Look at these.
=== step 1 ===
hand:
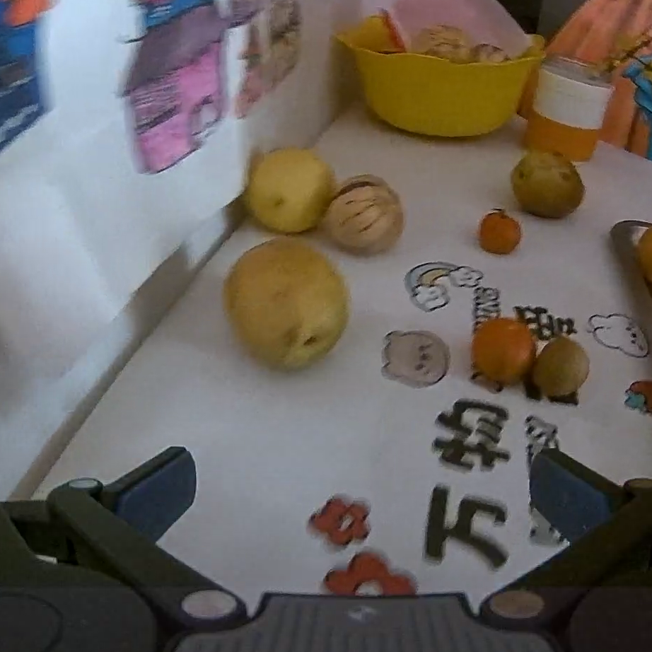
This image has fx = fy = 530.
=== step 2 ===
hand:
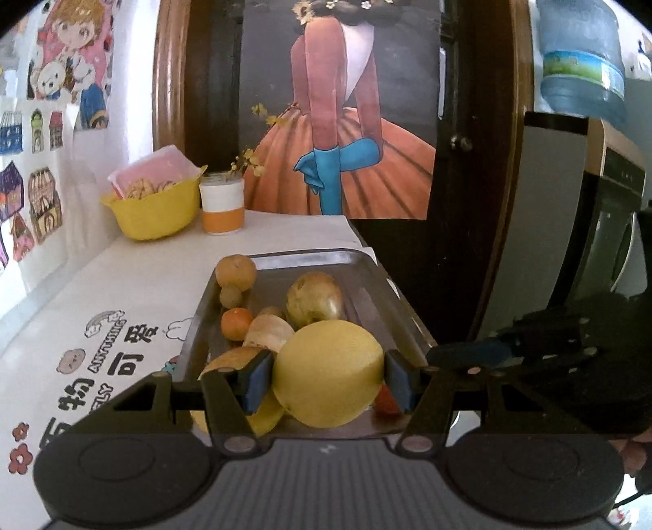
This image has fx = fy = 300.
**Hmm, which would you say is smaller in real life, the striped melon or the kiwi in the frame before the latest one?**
the kiwi

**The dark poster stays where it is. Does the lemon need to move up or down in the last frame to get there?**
up

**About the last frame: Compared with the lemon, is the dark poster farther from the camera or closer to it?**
farther

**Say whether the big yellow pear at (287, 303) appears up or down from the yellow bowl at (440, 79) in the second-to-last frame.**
down

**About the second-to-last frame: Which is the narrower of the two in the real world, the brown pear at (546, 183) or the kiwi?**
the kiwi

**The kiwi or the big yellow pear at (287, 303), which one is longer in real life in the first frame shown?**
the big yellow pear

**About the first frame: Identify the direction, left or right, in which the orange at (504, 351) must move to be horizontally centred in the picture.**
left

